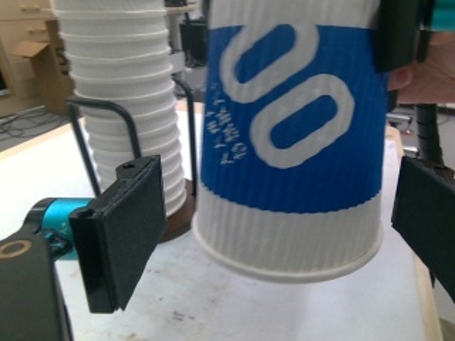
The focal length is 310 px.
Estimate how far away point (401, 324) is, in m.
0.212
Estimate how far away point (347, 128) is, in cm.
7.5
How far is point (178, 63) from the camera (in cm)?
261.3
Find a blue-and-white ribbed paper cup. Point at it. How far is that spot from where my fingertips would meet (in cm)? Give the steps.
Where the fingertips would meet: at (278, 190), depth ≈ 11.4 cm
Blue-and-white ribbed paper cup: at (287, 226), depth ≈ 7.9 cm
Forward = object depth − fingertip depth = 7.9 − 11.4 = -3.5 cm
Right of the fingertips ≈ 0.0 cm
Down from the fingertips ≈ 0.7 cm
Straight-line distance = √(forward² + right² + down²) = √((-3.5)² + 0.0² + 0.7²) = 3.6 cm
